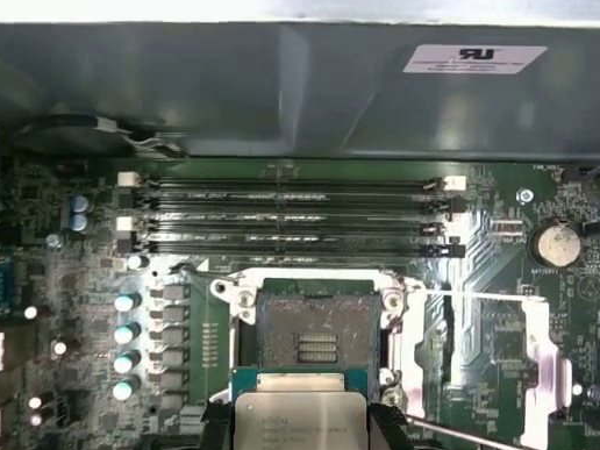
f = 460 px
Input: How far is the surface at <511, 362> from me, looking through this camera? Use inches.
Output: I'd say 8.9 in.
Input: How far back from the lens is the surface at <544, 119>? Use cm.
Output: Close to 16.6 cm.
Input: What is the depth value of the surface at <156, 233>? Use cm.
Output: About 21.8 cm.
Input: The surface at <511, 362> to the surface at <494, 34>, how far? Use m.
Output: 0.173 m
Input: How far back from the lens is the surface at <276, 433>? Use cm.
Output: The depth is 14.6 cm.
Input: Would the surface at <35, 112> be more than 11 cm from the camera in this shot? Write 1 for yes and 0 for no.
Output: 1
